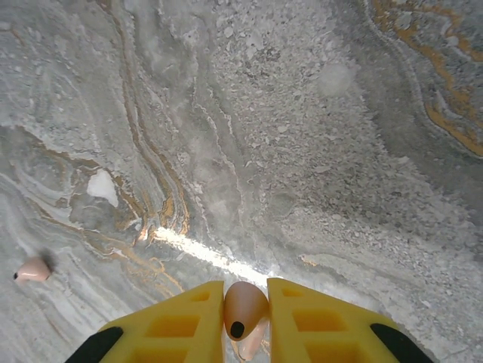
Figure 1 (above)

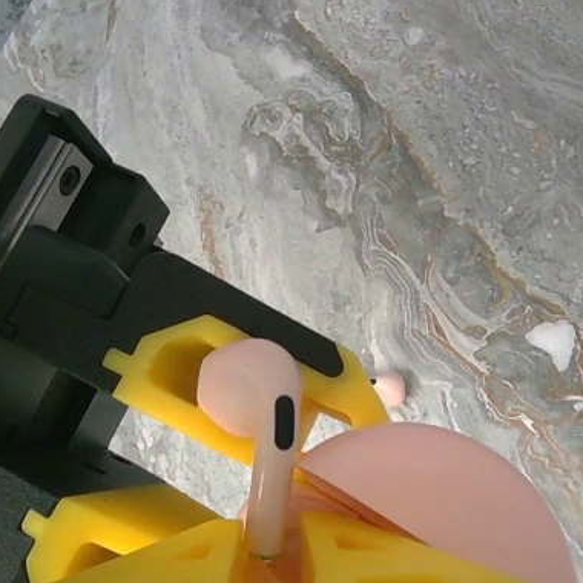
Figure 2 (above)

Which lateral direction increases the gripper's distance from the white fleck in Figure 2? left
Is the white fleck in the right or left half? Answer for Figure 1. left
